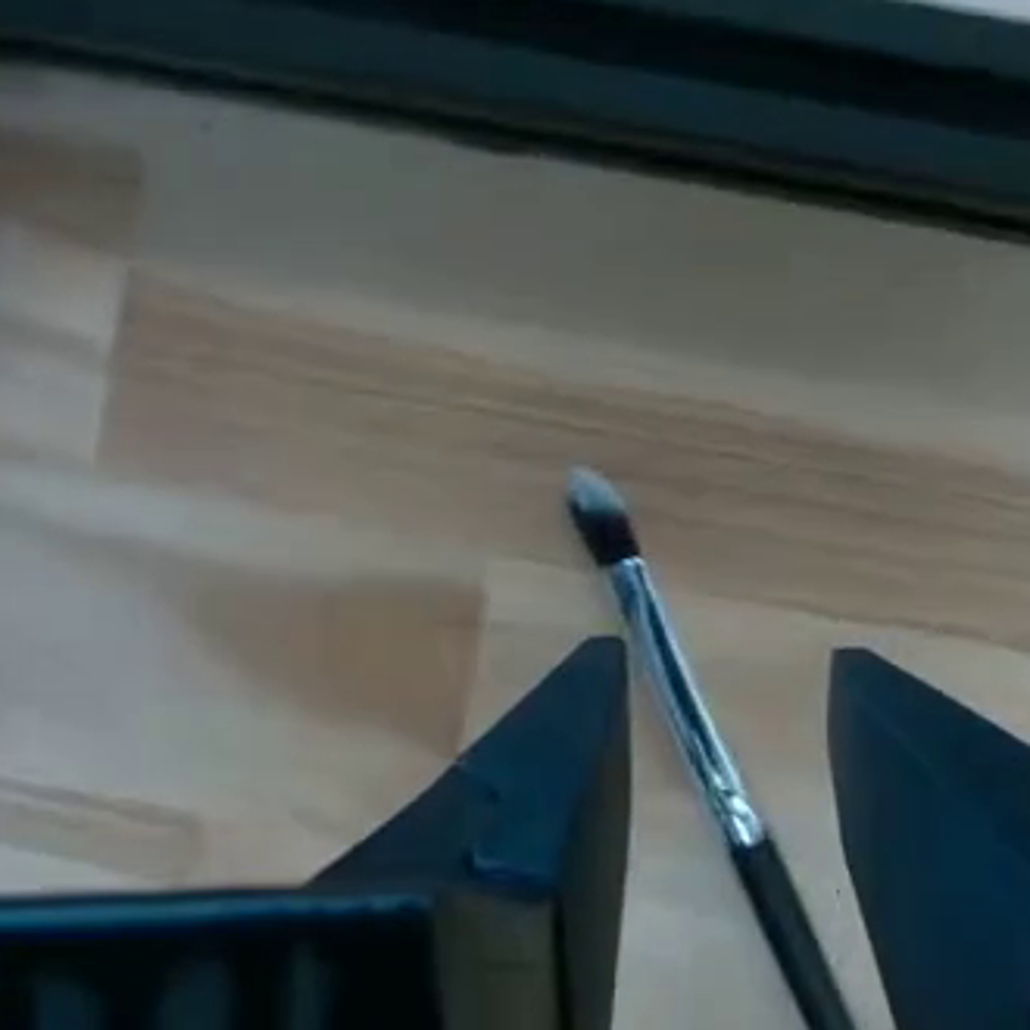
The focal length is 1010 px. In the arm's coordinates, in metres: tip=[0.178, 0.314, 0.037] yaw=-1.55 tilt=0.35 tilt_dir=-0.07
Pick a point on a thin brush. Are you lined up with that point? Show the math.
Thin brush: at (706, 760)
Going straight down, the gripper lands at: (723, 660)
Gap right in the image ≈ -0.002 m
Gap up in the image ≈ -0.013 m
Image right, in the arm's axes = (cos(yaw), sin(yaw)) = (cos(-1.55), sin(-1.55)) = (0.021, -1.000)
Image up, in the arm's axes = (-sin(yaw), cos(yaw)) = (1.000, 0.021)
Move = gap right · image right + gap up · image up = -0.002 · (0.021, -1.000) + (-0.013) · (1.000, 0.021) = (-0.013, 0.002) m
New position = tip + move = (0.178, 0.314) + (-0.013, 0.002) = (0.165, 0.316) m
Distance to move = √((-0.013)² + 0.002²) = 0.013 m
Lined up (within 0.02 m)? 0.013 < 0.02, so yes
